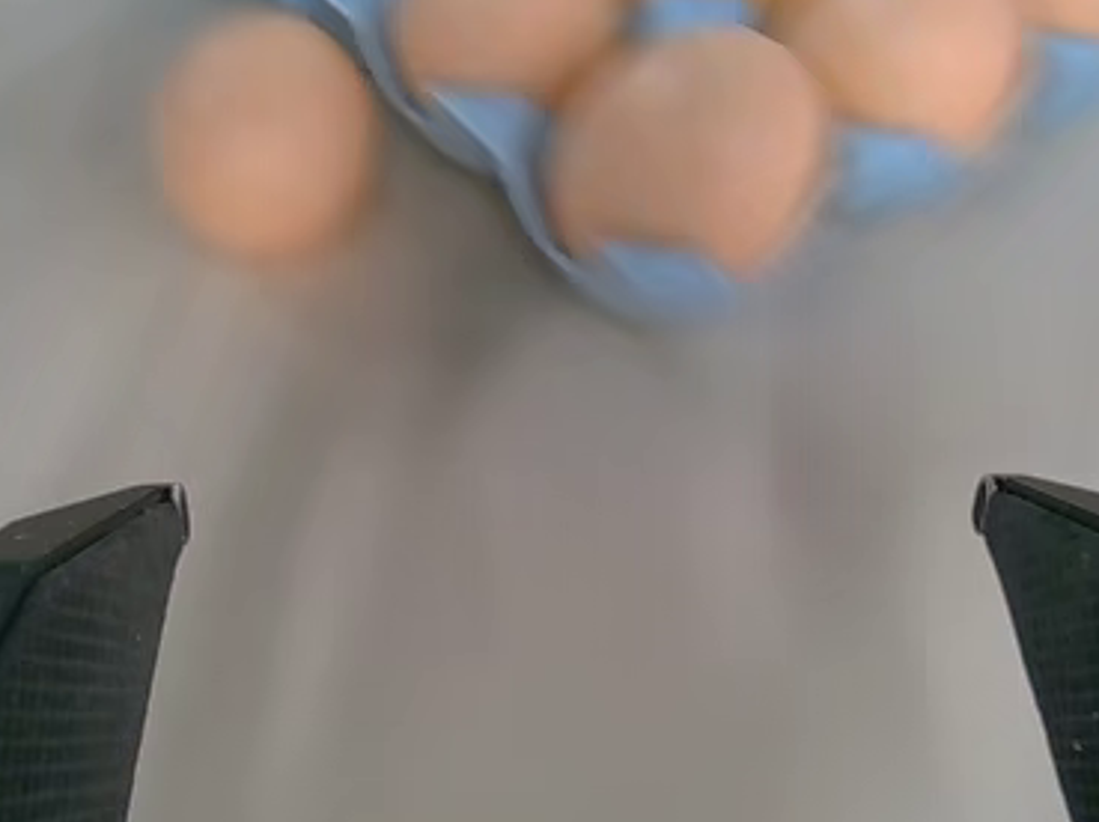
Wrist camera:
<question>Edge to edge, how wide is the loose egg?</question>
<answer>Just about 39 mm.</answer>
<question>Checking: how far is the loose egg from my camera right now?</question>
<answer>Its depth is about 200 mm.</answer>
